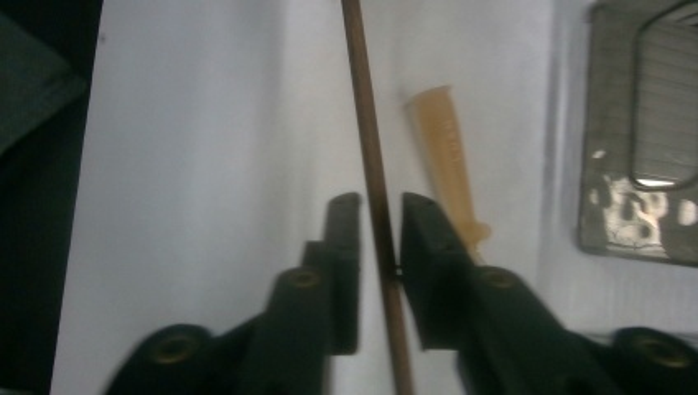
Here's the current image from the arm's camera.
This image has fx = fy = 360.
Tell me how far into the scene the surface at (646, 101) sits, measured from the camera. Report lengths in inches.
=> About 6.8 inches.
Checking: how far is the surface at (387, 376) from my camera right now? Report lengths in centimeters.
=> It's roughly 17.5 centimeters from the lens.
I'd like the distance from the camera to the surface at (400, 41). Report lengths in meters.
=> Close to 0.183 meters.
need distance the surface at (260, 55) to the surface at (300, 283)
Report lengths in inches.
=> It's about 5.2 inches.
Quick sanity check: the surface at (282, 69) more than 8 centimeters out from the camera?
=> yep
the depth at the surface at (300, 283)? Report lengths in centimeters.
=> It's about 6.8 centimeters away.
